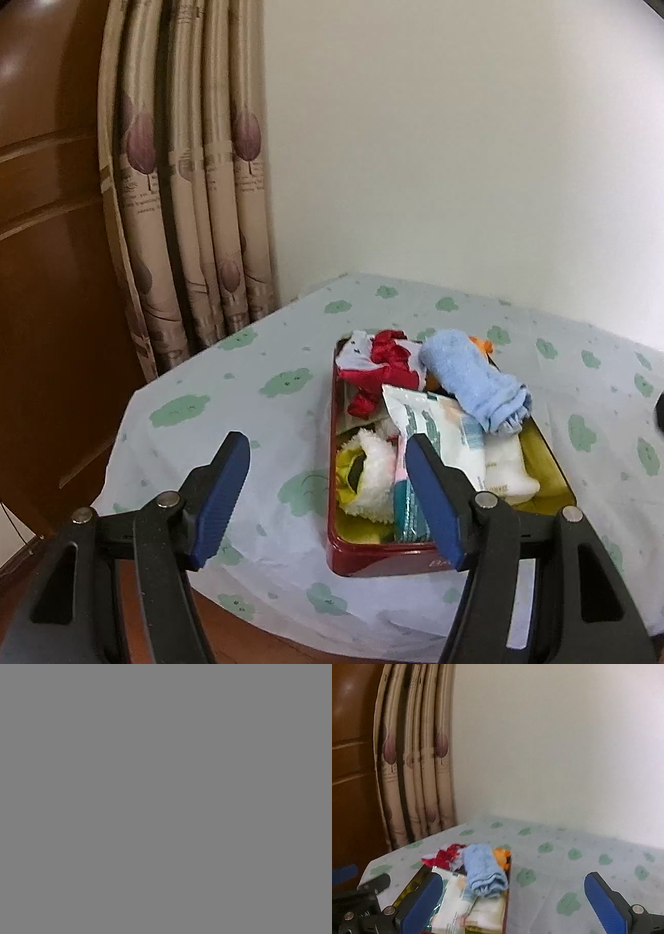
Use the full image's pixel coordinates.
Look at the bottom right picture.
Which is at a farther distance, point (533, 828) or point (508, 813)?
point (508, 813)

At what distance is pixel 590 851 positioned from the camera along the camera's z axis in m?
0.452

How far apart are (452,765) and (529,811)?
51.7 cm

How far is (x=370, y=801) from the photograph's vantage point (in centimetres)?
71.9

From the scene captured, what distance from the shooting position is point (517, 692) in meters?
0.635

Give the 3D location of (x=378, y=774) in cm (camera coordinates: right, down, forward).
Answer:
(-56.4, -13.7, 65.3)

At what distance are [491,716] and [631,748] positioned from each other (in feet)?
1.969

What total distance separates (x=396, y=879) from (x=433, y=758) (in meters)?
0.678

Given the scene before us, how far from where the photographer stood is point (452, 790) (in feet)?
3.157

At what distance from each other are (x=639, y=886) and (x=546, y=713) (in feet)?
2.119

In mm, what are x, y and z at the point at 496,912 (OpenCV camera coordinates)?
(-5, 174, 219)

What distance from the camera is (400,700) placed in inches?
25.77

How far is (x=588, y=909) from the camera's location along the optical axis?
23.1 centimetres

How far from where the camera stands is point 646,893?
0.229 metres

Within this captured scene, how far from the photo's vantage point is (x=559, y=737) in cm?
57.7

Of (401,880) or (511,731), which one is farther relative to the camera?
(511,731)

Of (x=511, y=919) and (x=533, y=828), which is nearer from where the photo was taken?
(x=511, y=919)
